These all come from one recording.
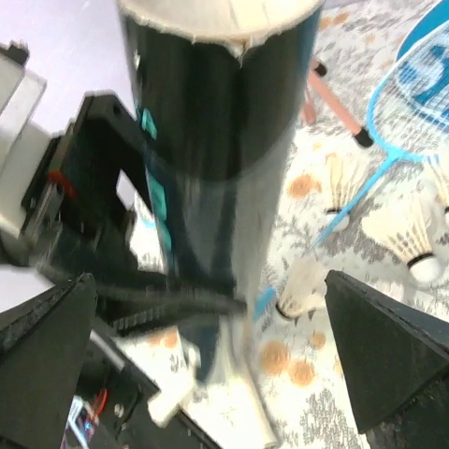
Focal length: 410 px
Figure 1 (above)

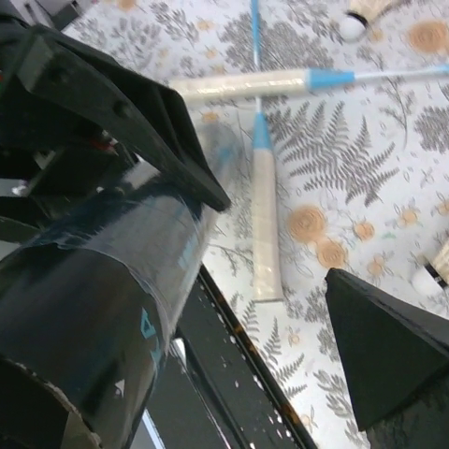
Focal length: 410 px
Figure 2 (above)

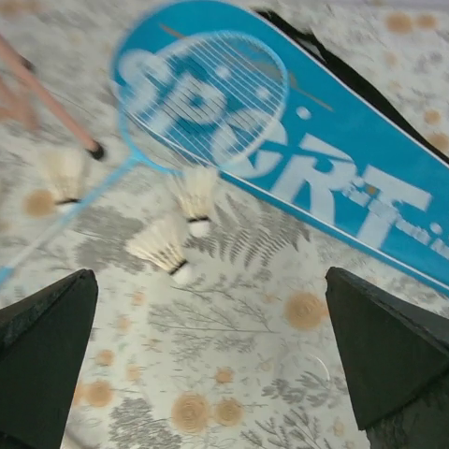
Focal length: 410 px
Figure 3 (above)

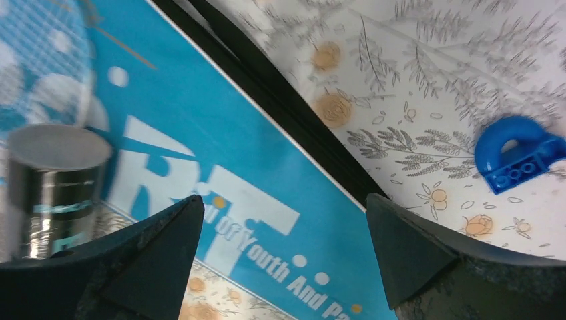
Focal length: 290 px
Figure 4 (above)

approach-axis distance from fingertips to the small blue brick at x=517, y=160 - 0.037 meters
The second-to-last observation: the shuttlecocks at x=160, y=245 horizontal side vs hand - left
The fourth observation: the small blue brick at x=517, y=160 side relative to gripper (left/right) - right
